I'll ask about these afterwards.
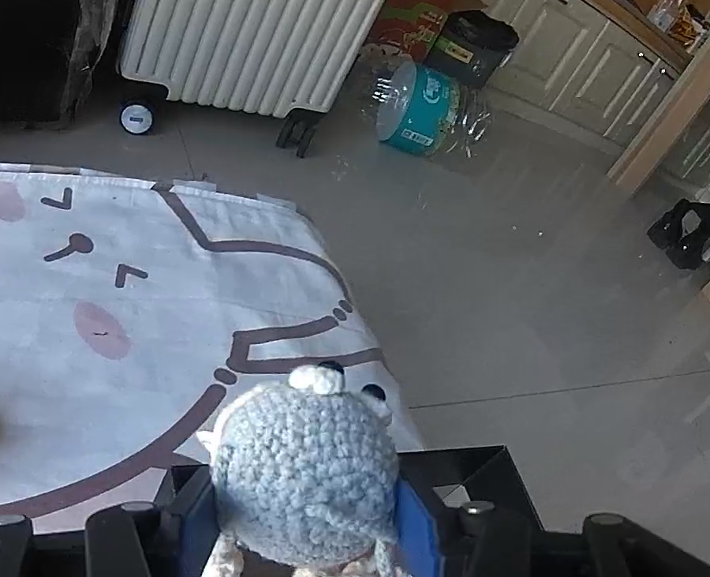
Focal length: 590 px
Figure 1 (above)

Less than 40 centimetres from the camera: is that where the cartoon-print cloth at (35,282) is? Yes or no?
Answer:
Yes.
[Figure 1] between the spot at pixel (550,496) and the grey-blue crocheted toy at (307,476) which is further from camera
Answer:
Farther: the spot at pixel (550,496)
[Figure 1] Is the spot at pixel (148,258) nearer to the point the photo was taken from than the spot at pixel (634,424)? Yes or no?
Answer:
Yes.
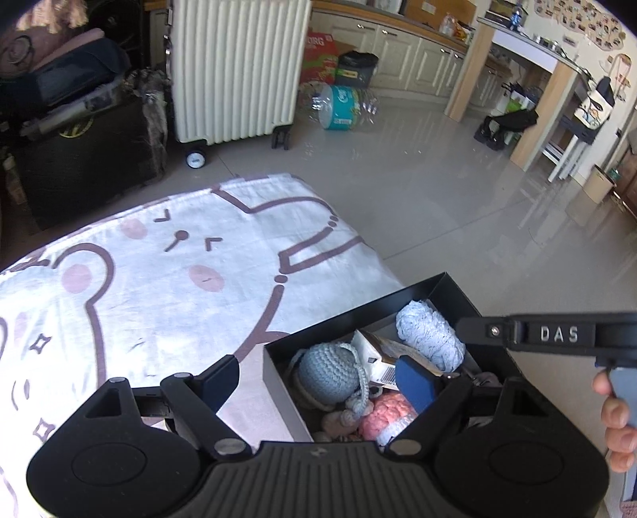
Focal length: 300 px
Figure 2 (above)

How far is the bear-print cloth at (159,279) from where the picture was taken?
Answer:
I'd estimate 30.0 centimetres.
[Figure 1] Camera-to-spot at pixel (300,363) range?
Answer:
Roughly 39.6 centimetres.
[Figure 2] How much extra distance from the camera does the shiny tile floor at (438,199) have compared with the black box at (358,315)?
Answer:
That's about 57.3 centimetres.
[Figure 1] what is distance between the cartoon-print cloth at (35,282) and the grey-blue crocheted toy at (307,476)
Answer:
Looks like 29.0 centimetres.
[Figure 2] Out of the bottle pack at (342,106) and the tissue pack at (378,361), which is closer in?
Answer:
The tissue pack is nearer.
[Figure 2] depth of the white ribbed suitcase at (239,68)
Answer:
Roughly 56.9 centimetres from the viewpoint.
